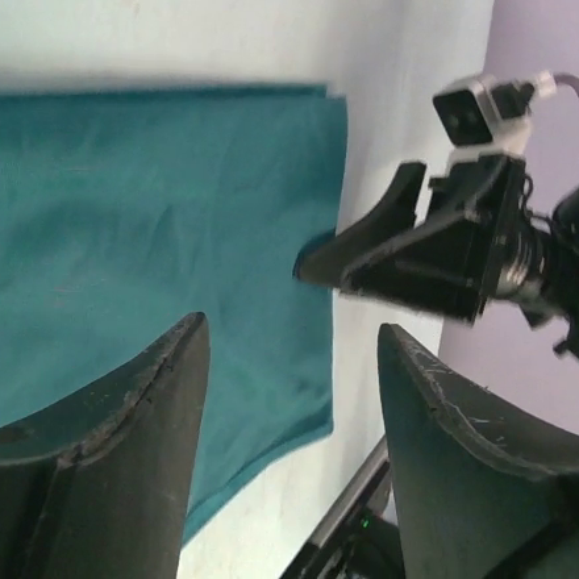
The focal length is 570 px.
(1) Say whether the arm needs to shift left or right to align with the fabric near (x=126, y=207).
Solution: left
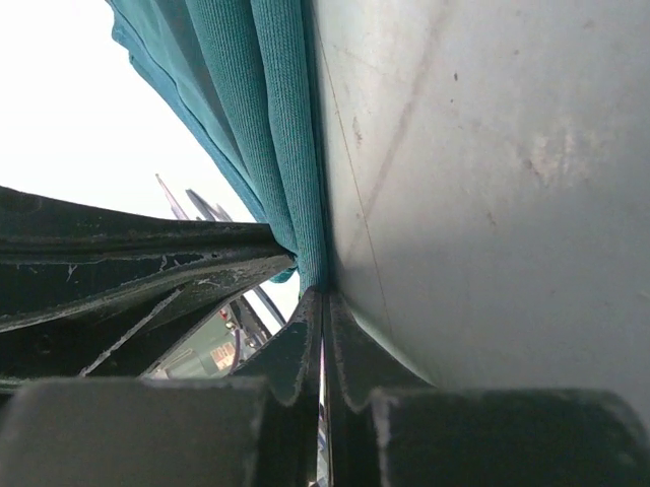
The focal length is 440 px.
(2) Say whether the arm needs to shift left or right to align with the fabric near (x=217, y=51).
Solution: left
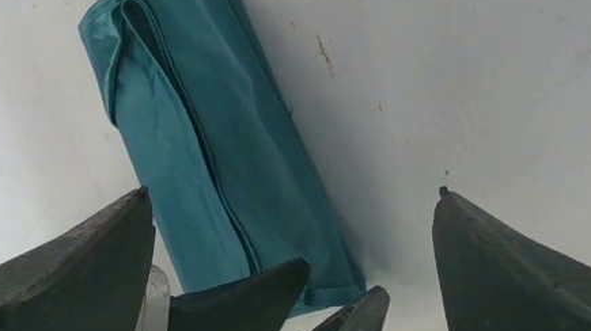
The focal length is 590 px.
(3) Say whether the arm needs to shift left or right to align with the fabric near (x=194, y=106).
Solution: left
